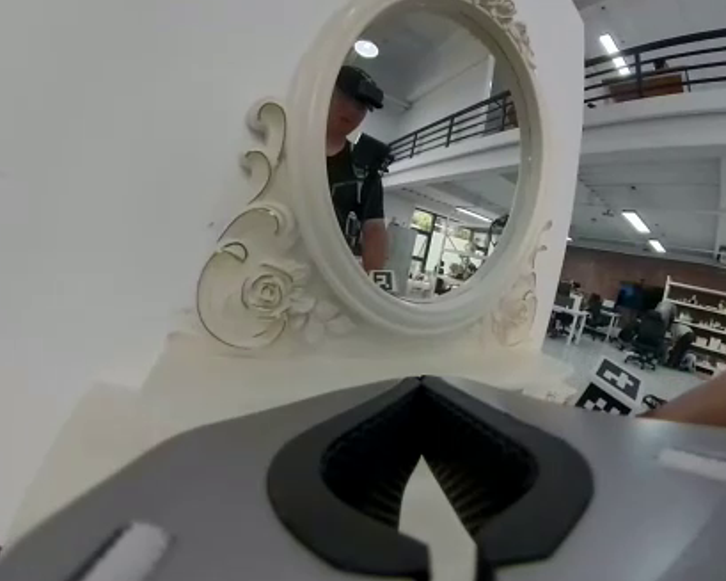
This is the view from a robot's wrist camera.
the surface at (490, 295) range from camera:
18.9 in
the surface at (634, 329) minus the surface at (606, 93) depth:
79.8 in
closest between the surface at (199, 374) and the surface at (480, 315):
the surface at (199, 374)
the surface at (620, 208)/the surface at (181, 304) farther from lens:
the surface at (620, 208)
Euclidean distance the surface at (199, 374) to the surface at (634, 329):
251.1 in
